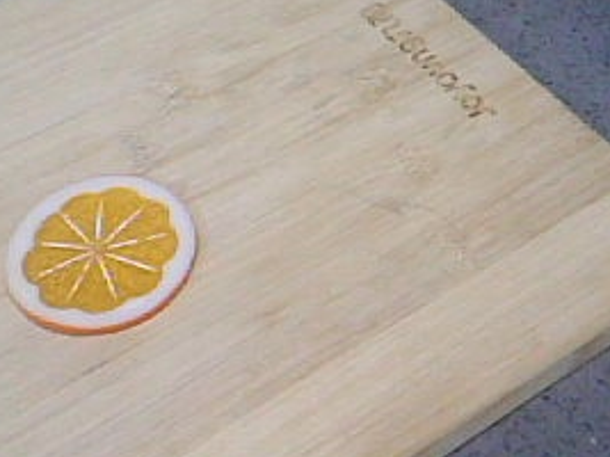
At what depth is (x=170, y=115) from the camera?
1.264 ft

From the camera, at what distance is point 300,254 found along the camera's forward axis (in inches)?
13.62

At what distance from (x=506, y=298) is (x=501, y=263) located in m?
0.012

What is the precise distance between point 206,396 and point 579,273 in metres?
0.116

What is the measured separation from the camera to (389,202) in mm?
356

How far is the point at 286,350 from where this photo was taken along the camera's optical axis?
0.325 metres

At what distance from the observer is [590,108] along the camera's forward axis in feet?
1.269

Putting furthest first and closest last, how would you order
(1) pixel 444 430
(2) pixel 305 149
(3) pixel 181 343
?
(2) pixel 305 149 → (3) pixel 181 343 → (1) pixel 444 430

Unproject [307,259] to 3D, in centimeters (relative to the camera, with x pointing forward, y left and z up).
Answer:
(34.5, -0.1, -0.9)

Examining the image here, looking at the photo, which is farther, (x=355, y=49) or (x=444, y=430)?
(x=355, y=49)

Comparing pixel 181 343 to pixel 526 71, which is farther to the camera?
pixel 526 71

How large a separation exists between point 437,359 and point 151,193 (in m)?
0.107

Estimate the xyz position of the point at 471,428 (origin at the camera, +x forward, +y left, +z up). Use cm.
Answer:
(31.2, -4.6, -5.5)

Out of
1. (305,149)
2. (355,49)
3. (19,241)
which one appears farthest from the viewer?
(355,49)

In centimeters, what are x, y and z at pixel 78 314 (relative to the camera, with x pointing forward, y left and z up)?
(33.2, 6.6, -2.5)

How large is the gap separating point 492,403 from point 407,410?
2.4cm

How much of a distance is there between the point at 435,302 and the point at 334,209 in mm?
47

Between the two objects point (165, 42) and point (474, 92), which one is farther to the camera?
point (165, 42)

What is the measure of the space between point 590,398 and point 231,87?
0.533 feet

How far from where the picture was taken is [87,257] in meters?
0.345

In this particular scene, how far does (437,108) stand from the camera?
38.0 centimetres

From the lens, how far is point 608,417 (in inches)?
12.45

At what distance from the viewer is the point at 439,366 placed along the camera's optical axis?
1.046 feet
